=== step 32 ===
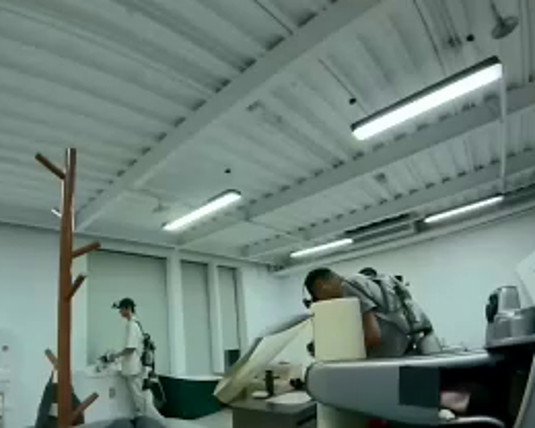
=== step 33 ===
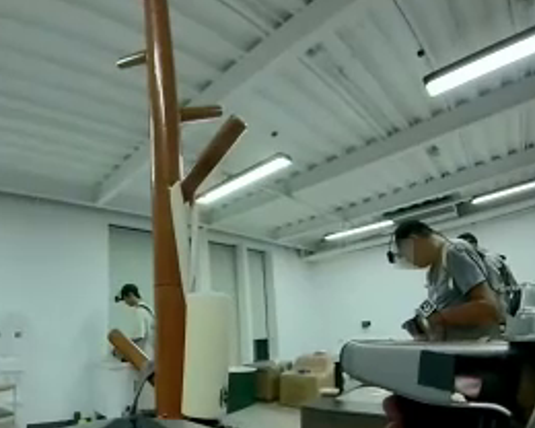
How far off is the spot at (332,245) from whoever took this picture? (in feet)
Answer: about 28.7 feet
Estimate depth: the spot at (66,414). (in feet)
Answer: about 11.7 feet
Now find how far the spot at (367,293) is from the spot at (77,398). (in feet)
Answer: about 23.3 feet
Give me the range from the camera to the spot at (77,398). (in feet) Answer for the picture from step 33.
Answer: about 12.5 feet
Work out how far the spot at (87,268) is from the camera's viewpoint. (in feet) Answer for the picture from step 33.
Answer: about 15.5 feet
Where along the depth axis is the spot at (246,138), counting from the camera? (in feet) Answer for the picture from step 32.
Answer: about 14.4 feet
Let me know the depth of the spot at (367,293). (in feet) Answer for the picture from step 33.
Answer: about 26.8 feet
